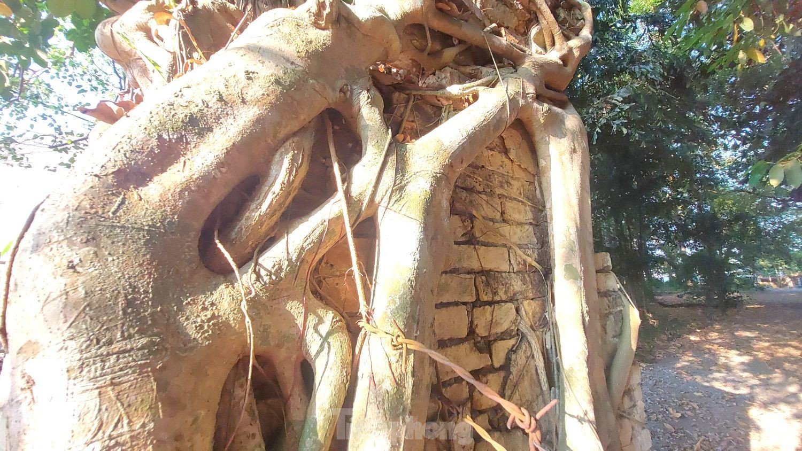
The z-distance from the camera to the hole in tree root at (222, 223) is 107 centimeters.
